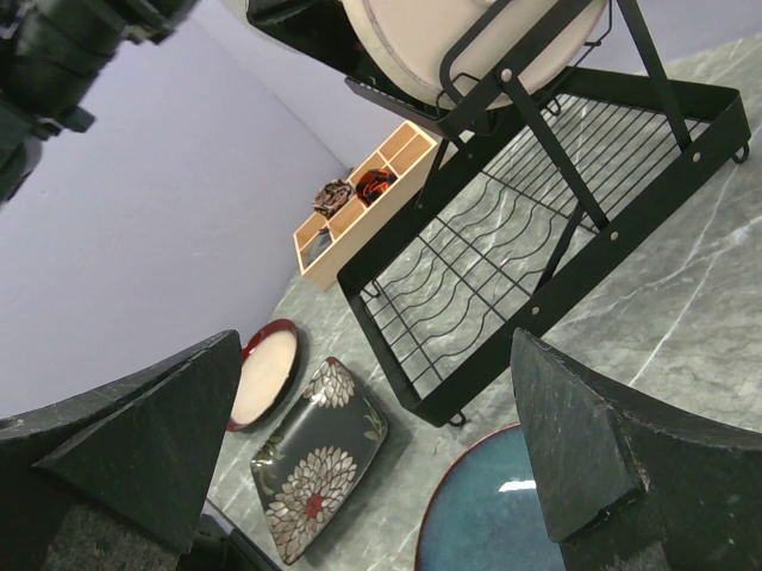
1. how far away is the white plate located at column 406, row 35 from the camera in this shot
A: 6.5 cm B: 29.4 cm C: 13.8 cm D: 62.7 cm
B
2. Which way is the round teal plate located at column 482, row 520 from the gripper, left or right?
A: left B: right
B
3. Align with the white plate located at column 406, row 35: left or right?
A: left B: right
B
4. how far forward must the claw go to be level with the round teal plate located at column 482, row 520
A: 3.5 cm B: 6.8 cm C: 1.8 cm
C
